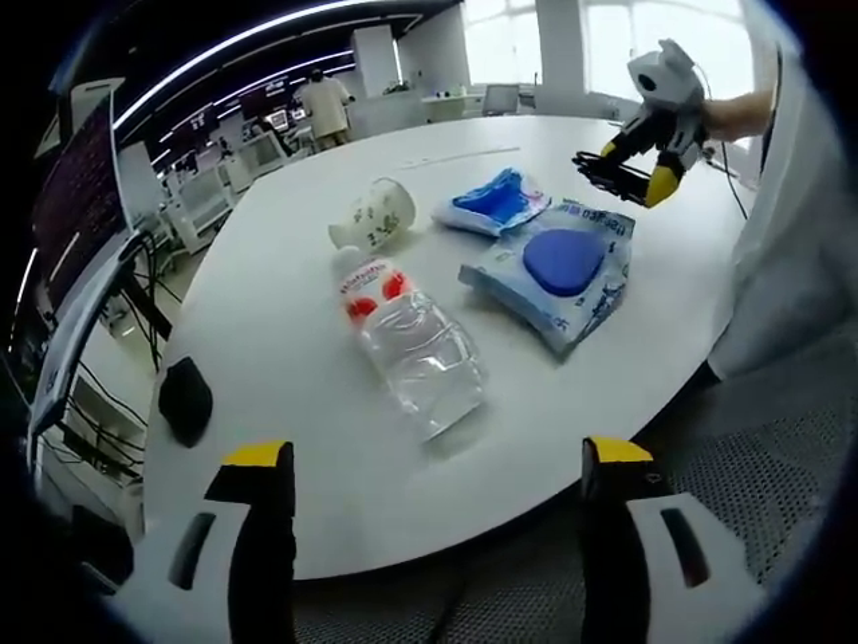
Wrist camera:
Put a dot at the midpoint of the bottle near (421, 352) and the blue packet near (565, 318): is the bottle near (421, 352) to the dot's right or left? Left.
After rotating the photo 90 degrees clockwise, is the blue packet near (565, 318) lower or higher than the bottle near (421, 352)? Lower.
